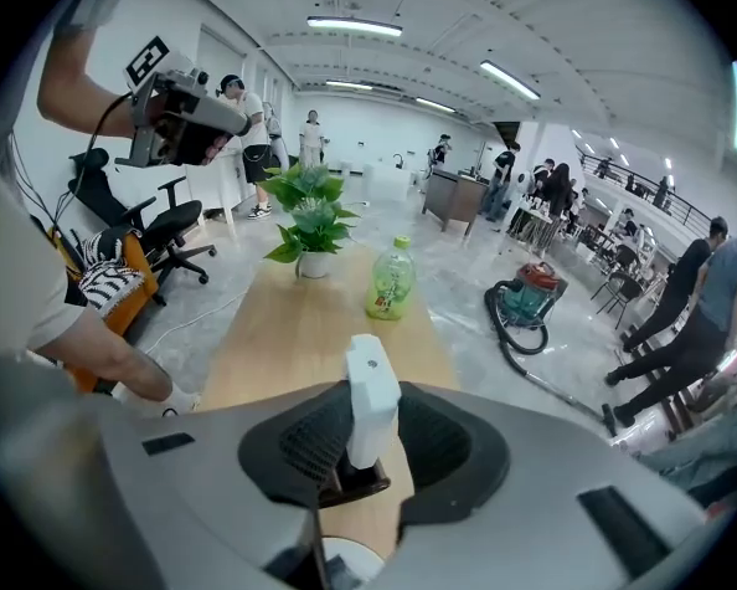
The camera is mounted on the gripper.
- Range to the point at (514, 252)?
- 234.3 centimetres
- the camera and the point at (403, 277) less than 20 centimetres apart? Return a boolean.
- False
- What's the distance from my viewpoint to the point at (238, 335)?
- 37.4 centimetres
- Estimate the extra distance from the camera to the point at (457, 189) compared with the point at (336, 376).
- 164.7 centimetres
- how far away is the point at (238, 335) from the point at (514, 252)
- 325.4 centimetres
